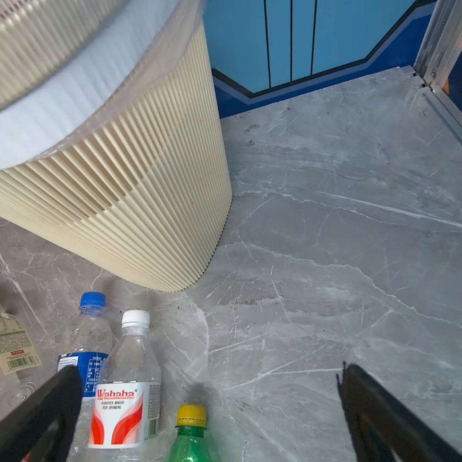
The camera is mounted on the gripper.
Q: In the picture, do the jaws of the gripper sit to the left or to the right of the green bottle near (188, 455)? Return JSON.
A: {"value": "right"}
Q: I need the Wahaha bottle near (129, 390) lined up with the gripper without moving the gripper. Should I move it left or right, as it appears in the image? Return JSON.
A: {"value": "right"}
Q: Should the gripper be moved down or up in the picture so that it moves away from the green bottle near (188, 455)? Return JSON.
A: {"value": "up"}
Q: Gripper should approach the Wahaha bottle near (129, 390). Up or down in the image? Return JSON.
A: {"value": "down"}
